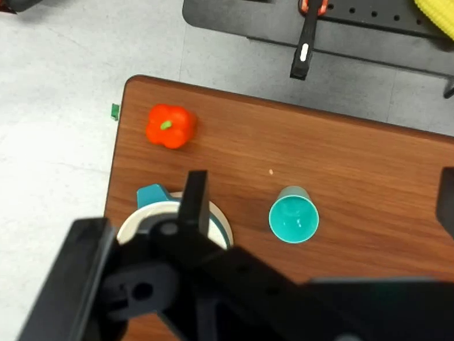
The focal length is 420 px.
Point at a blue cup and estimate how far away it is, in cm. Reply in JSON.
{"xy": [294, 215], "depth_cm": 43.4}
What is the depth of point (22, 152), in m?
1.349
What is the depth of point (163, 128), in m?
0.435
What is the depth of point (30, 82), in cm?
131.5
